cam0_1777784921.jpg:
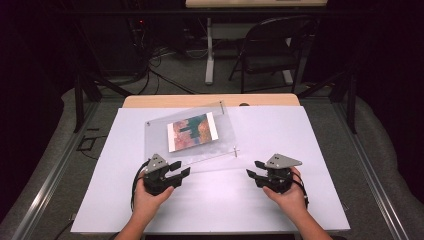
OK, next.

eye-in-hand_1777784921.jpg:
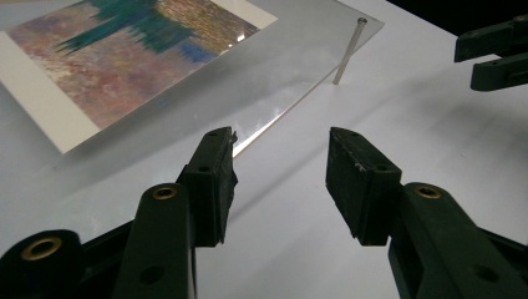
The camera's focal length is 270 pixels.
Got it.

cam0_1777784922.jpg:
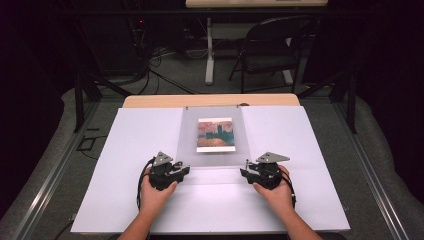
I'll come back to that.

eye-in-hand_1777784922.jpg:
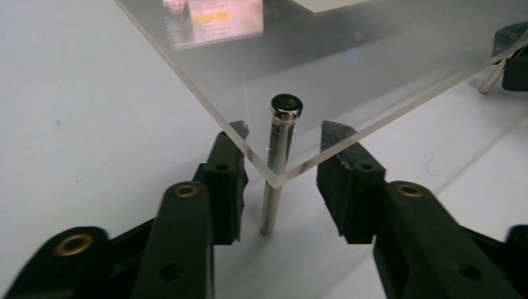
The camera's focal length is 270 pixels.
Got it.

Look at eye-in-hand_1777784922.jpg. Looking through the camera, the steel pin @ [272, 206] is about 10.2 cm away.
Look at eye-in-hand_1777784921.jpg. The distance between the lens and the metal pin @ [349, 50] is 20.8 cm.
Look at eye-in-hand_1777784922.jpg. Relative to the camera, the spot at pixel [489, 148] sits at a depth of 18.3 cm.
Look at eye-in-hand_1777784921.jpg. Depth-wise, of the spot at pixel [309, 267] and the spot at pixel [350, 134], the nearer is the spot at pixel [350, 134].
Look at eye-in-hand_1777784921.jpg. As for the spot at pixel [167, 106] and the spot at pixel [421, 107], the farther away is the spot at pixel [421, 107].
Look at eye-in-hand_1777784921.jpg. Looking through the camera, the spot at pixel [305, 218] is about 17.1 cm away.
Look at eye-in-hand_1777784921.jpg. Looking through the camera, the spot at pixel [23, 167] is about 15.9 cm away.
